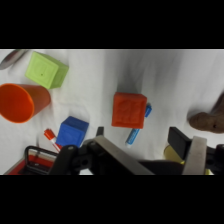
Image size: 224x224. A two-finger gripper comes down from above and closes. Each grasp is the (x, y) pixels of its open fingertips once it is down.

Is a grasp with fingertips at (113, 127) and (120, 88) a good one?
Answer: Yes

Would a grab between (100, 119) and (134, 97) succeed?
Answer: No

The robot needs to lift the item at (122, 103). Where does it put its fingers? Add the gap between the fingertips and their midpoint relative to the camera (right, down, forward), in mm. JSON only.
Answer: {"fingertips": [[107, 108], [147, 110]], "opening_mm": 82, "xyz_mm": [31, -9, 252]}

